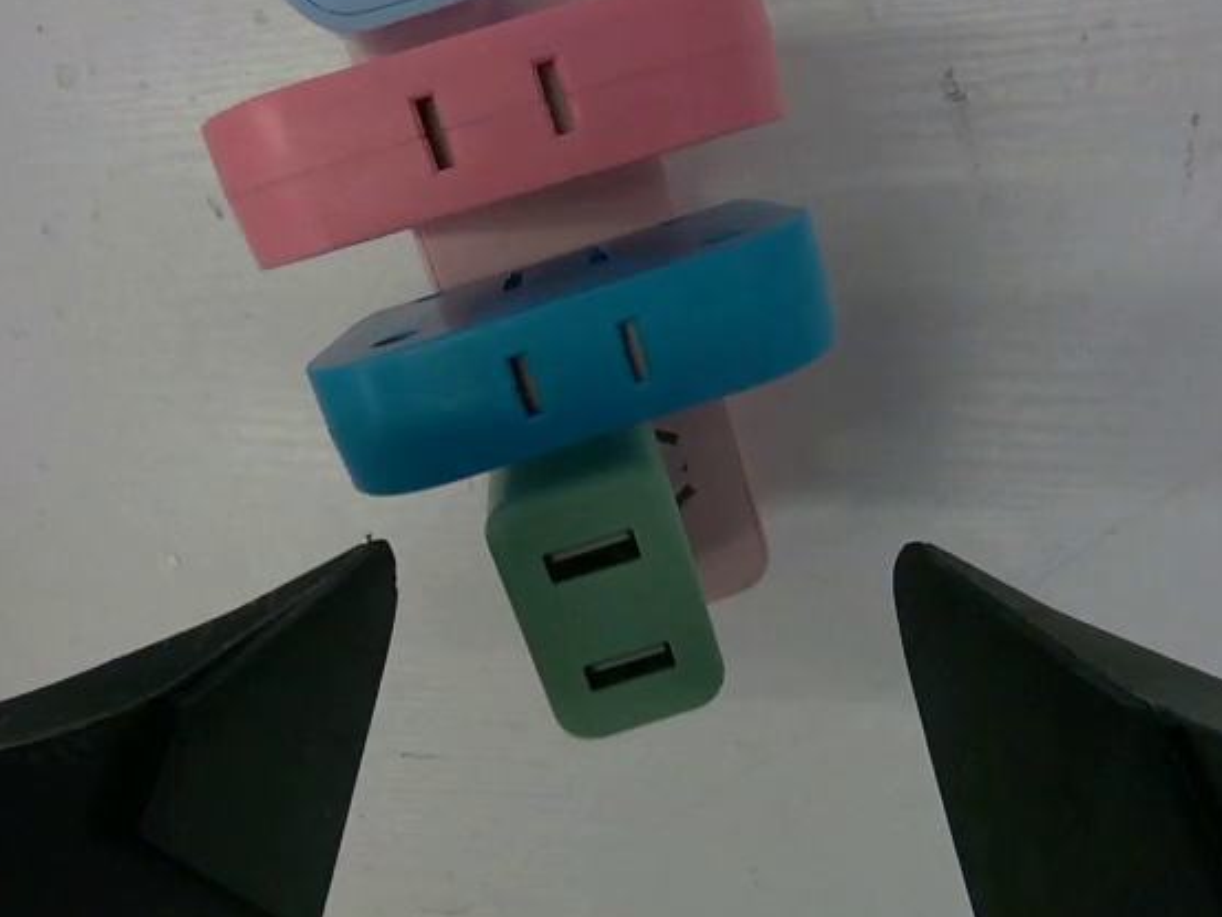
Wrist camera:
> Suppose you tipped the photo onto its side so its top edge faced right. Which of the pink socket strip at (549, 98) or the green plug would sit nearer the left edge?
(A) the pink socket strip
(B) the green plug
B
> Suppose the image is rotated 180 degrees. Which of the green plug or the pink socket strip would end up nearer the bottom edge?
(A) the green plug
(B) the pink socket strip
B
